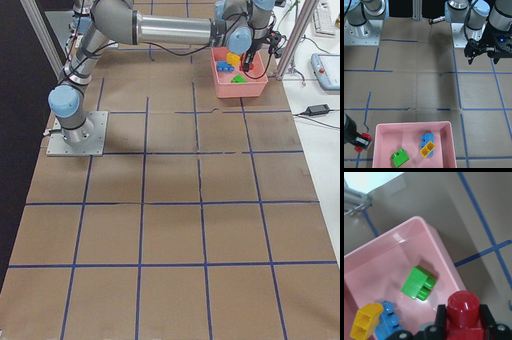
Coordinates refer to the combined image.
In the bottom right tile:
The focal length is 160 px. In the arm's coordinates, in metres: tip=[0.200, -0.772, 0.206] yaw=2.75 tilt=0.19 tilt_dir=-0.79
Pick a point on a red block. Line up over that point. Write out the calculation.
Red block: pixel (464, 310)
Where the gripper would land: (462, 314)
Offset right in the picture ≈ 0.006 m
Offset up in the picture ≈ 0.015 m
Picture right, in the arm's axes = (cos(yaw), sin(yaw)) = (cos(2.75), sin(2.75)) = (-0.924, 0.382)
Picture up, in the arm's axes = (-sin(yaw), cos(yaw)) = (-0.382, -0.924)
Move = offset right * picture right + offset up * picture up = 0.006 * (-0.924, 0.382) + 0.015 * (-0.382, -0.924) = (-0.011, -0.012) m
New position = tip + move = (0.200, -0.772) + (-0.011, -0.012) = (0.189, -0.784) m
Distance to move = sqrt((-0.011)^2 + (-0.012)^2) = 0.016 m
Already lined up (within 0.02 m)? 0.016 < 0.02, so yes
